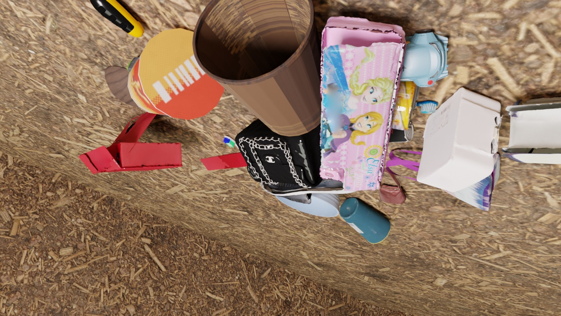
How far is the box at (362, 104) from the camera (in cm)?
46.6
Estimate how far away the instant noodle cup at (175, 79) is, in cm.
60.8
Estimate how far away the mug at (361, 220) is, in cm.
100.1
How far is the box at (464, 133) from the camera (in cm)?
50.6
